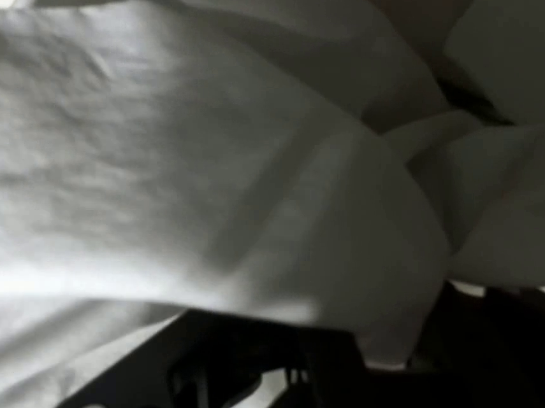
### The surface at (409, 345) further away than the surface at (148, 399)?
Yes

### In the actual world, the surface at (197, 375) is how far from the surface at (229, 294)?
Approx. 0.022 meters

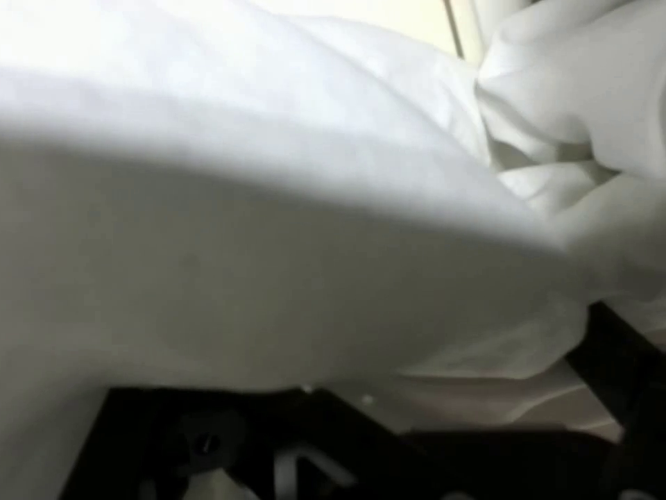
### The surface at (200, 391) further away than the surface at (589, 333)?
No

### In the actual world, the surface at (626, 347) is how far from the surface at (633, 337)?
Approx. 0.004 meters

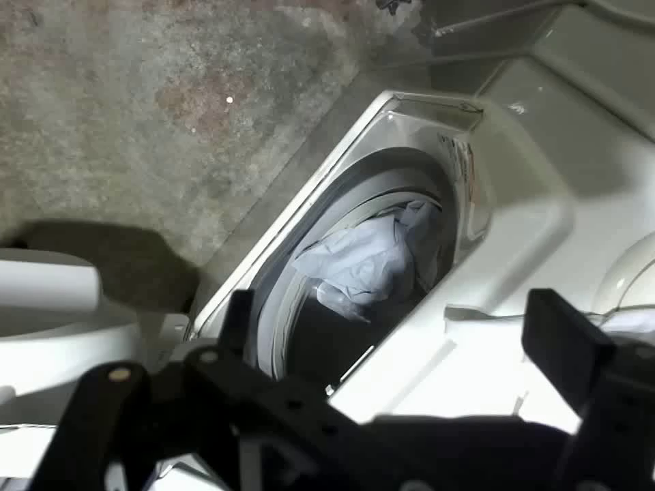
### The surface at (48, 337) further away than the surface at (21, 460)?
Yes

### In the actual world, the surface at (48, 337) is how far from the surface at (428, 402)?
Approx. 0.454 meters

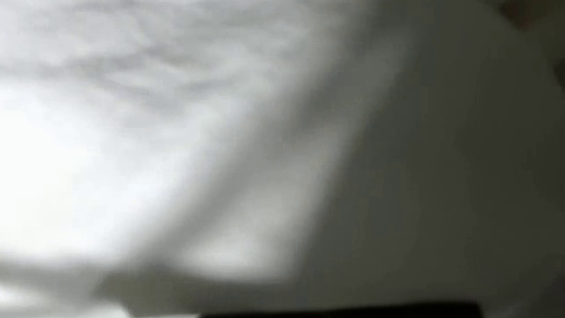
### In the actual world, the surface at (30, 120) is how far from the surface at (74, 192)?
Approx. 0.017 meters

